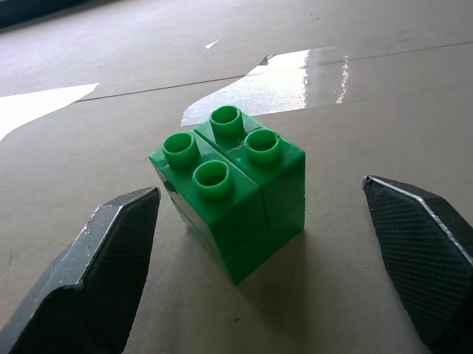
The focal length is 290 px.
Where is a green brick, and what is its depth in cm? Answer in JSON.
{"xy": [275, 162], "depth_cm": 7.9}
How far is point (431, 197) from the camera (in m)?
0.072
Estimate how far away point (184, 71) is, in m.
0.218
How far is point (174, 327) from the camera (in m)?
0.089
